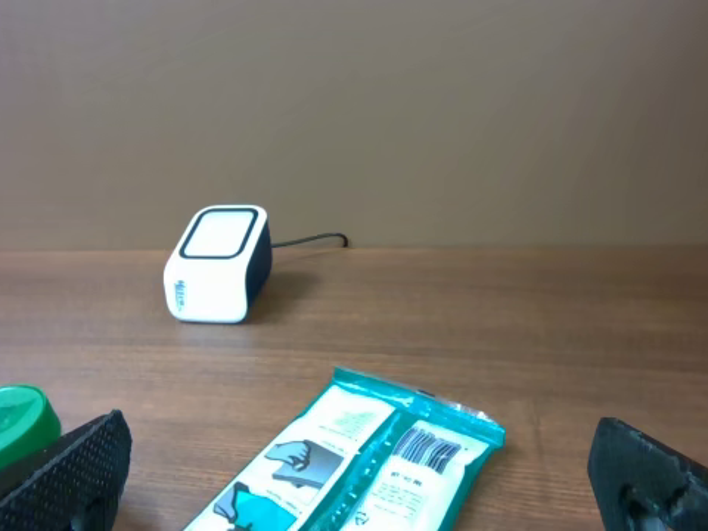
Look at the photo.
Which is further into the scene, the spot at [646, 98] or the spot at [344, 452]?
A) the spot at [344, 452]
B) the spot at [646, 98]
B) the spot at [646, 98]
What's the depth to the spot at [524, 266]?
A) 181.6 cm
B) 55.9 cm
C) 100.8 cm
B) 55.9 cm
I want to know how far the spot at [75, 320] is from the camera.
A) 80.8 cm
B) 52.4 cm
C) 124.6 cm
D) 34.0 cm
B) 52.4 cm
Give me the range from the camera to the spot at [314, 170].
A) 60.8 cm
B) 120.0 cm
A) 60.8 cm
So how far away from us is the spot at [589, 133] in this picture?
A) 108.0 cm
B) 54.0 cm
B) 54.0 cm
distance from camera to the spot at [472, 491]?
A) 29.0 cm
B) 62.2 cm
A) 29.0 cm
